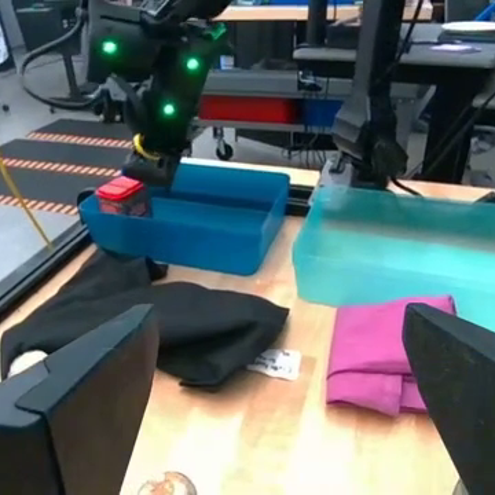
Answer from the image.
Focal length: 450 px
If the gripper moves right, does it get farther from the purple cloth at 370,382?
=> No
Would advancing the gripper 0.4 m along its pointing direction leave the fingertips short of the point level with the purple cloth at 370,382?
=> No
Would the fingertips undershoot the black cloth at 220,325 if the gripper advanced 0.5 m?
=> No
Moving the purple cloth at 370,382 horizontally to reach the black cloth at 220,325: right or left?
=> left
